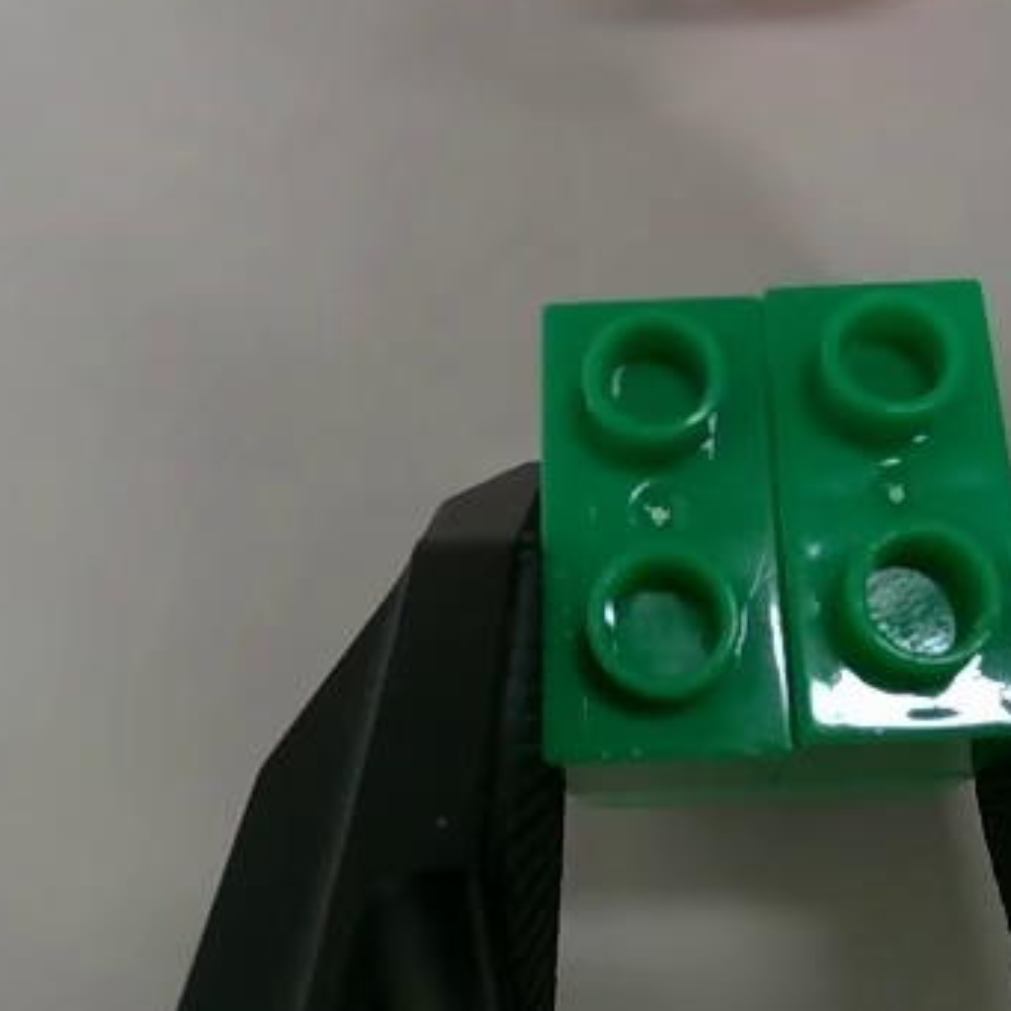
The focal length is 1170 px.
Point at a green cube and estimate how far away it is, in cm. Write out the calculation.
Pixel: (665, 680)
Endpoints: (545, 553), (770, 544)
Size in the image = √((770 - 545)² + (553 - 544)²) = 225 px
Physical size ≈ 1.5 cm
Distance from the camera = focal length × physical size / size in the image = 1170 × 1.5 / 225 = 7.8 cm
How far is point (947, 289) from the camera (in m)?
0.085
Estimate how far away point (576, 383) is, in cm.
8.4
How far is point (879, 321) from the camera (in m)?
0.084
